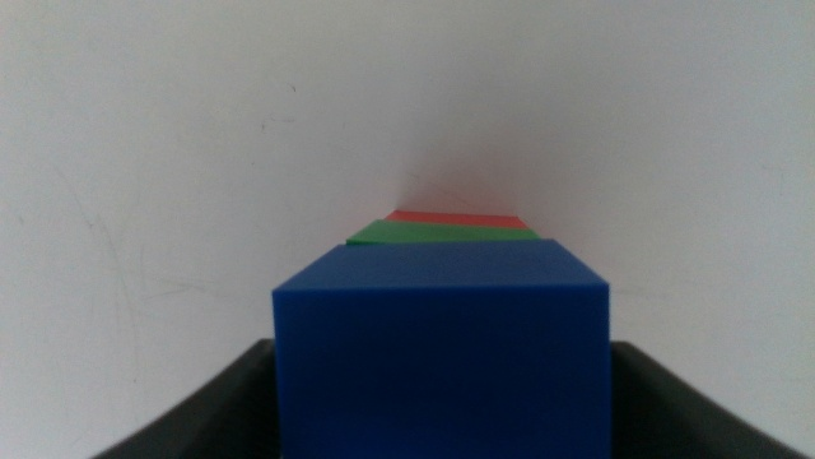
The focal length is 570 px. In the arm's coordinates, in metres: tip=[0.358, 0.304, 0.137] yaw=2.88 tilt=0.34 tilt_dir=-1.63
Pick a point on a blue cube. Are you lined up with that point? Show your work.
Blue cube: at (442, 337)
Spot straight below the gripper: (434, 387)
Offset right in the picture ≈ 0.002 m
Offset up in the picture ≈ 0.017 m
Picture right, in the arm's axes = (cos(yaw), sin(yaw)) = (cos(2.88), sin(2.88)) = (-0.966, 0.259)
Picture up, in the arm's axes = (-sin(yaw), cos(yaw)) = (-0.259, -0.966)
Move = offset right × picture right + offset up × picture up = 0.002 × (-0.966, 0.259) + 0.017 × (-0.259, -0.966) = (-0.006, -0.016) m
Goal = tip + move = (0.358, 0.304) + (-0.006, -0.016) = (0.352, 0.288) m
Length of the move = √((-0.006)² + (-0.016)²) = 0.017 m
Lined up (within 0.02 m)? 0.017 < 0.02, so yes
